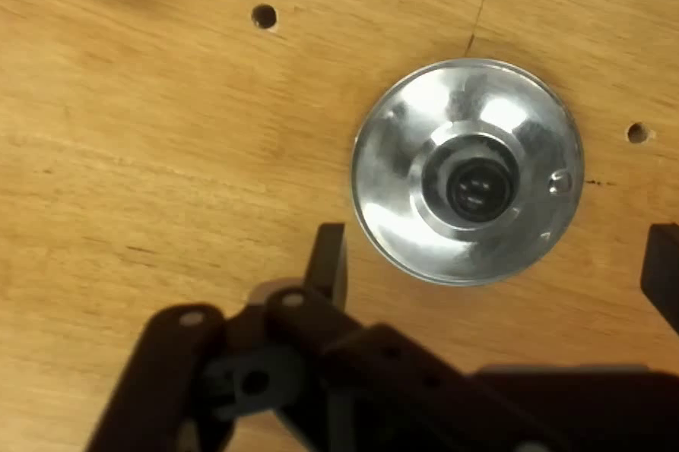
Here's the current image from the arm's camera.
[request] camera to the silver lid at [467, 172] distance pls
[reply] The camera is 20 centimeters from the silver lid at [467, 172].
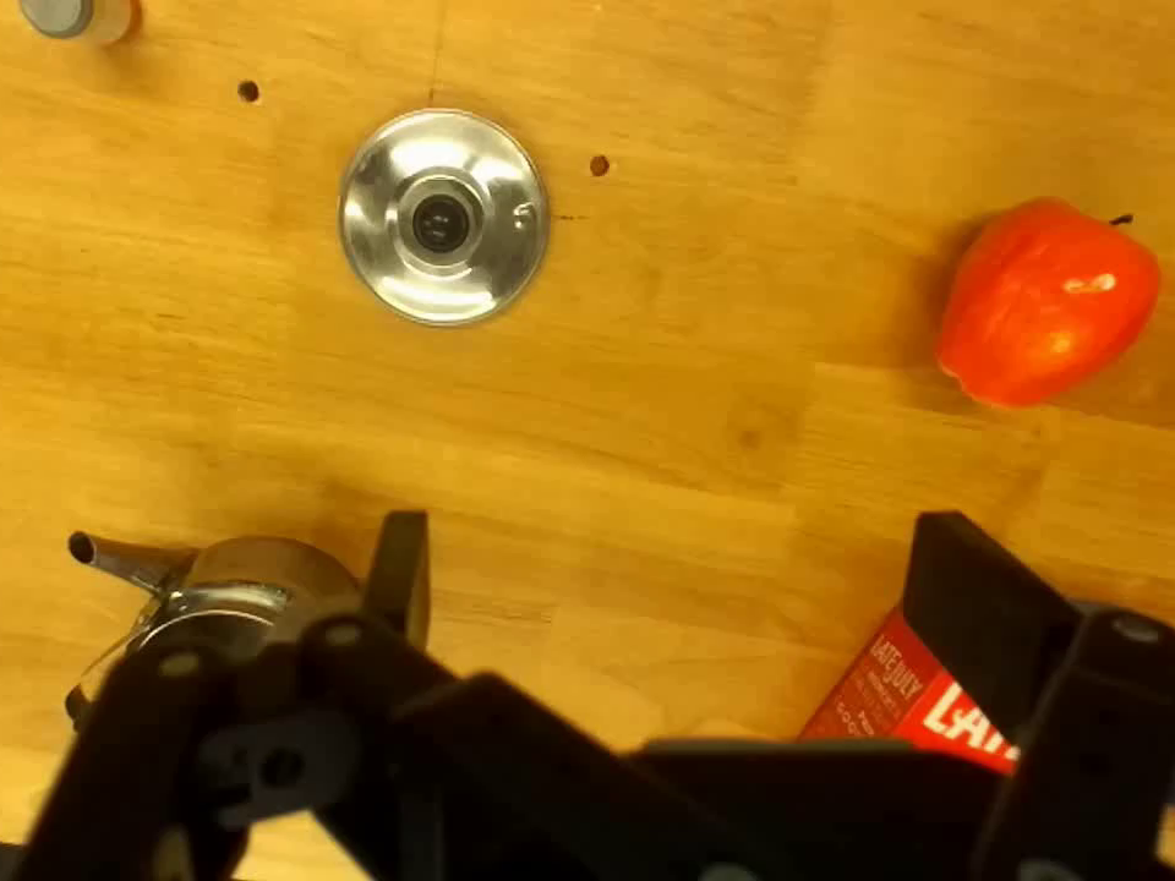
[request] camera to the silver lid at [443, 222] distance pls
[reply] The camera is 39 centimeters from the silver lid at [443, 222].
